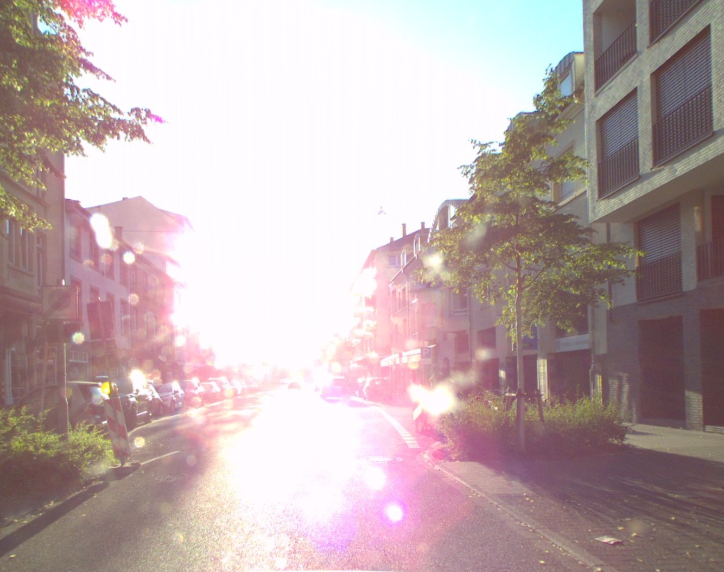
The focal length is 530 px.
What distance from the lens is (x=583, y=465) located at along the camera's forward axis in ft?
28.0

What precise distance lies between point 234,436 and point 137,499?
6.77 m

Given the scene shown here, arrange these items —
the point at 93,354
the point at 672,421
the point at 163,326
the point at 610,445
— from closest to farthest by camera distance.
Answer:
the point at 610,445 → the point at 672,421 → the point at 93,354 → the point at 163,326

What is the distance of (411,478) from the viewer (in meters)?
7.64

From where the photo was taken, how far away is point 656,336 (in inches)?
617

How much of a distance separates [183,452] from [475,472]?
6.04 m

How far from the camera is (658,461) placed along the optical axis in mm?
8978

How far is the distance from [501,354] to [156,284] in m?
26.1

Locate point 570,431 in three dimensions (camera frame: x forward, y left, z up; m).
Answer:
(9.97, -3.81, -2.73)

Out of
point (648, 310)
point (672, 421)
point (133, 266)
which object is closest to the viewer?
point (672, 421)

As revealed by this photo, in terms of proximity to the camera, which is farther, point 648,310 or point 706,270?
point 648,310

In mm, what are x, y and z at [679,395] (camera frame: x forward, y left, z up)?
(14865, -8399, -3000)

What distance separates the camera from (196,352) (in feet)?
171

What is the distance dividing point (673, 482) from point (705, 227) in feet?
28.2

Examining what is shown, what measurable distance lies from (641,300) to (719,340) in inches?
105

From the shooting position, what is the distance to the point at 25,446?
702 cm

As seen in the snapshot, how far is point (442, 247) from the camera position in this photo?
370 inches

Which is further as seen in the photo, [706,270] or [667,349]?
[667,349]

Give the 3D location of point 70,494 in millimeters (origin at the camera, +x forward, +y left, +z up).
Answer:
(6601, 4094, -2839)

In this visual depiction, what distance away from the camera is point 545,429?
33.1 ft

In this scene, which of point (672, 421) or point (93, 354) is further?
point (93, 354)

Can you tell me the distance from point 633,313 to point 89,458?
48.0 ft

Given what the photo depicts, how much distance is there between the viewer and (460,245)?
9.62 m
